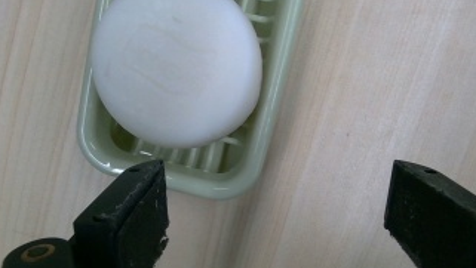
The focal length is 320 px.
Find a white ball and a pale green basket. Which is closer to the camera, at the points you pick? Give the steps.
White ball: at (178, 59), depth ≈ 11.7 cm
Pale green basket: at (212, 171), depth ≈ 15.8 cm
Comparison: 11.7 < 15.8
Answer: white ball
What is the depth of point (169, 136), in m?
0.122
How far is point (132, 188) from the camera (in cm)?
7.7
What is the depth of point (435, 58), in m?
0.165
